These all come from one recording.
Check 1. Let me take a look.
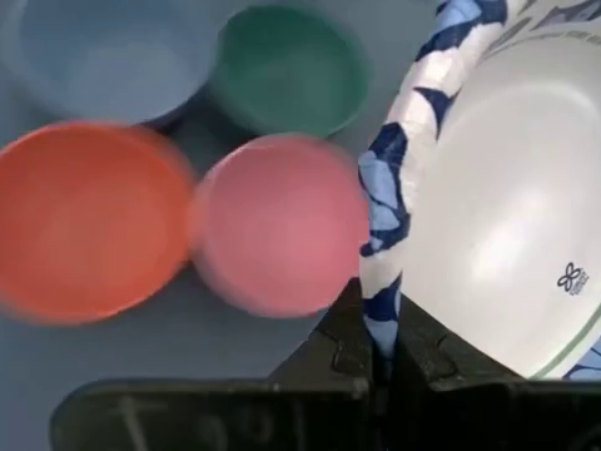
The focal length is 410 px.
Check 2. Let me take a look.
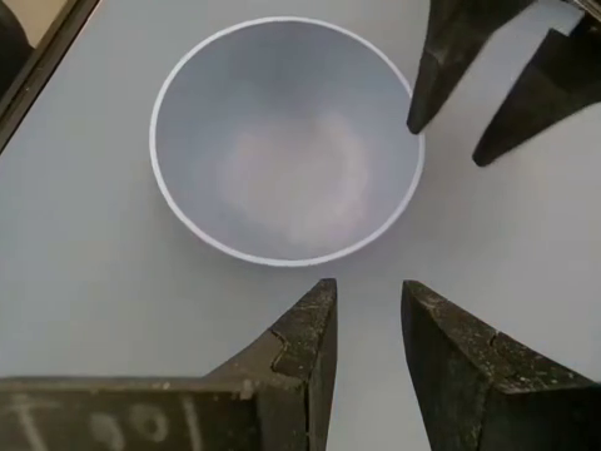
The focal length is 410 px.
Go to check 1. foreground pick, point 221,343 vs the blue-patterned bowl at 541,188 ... The blue-patterned bowl at 541,188.
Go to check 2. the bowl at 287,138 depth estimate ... 287 millimetres.
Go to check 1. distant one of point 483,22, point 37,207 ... Point 37,207.
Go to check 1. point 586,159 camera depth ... 164 millimetres.
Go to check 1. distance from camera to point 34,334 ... 348 millimetres.
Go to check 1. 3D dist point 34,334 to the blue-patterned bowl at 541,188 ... 385 millimetres.
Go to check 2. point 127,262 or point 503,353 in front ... Point 503,353.
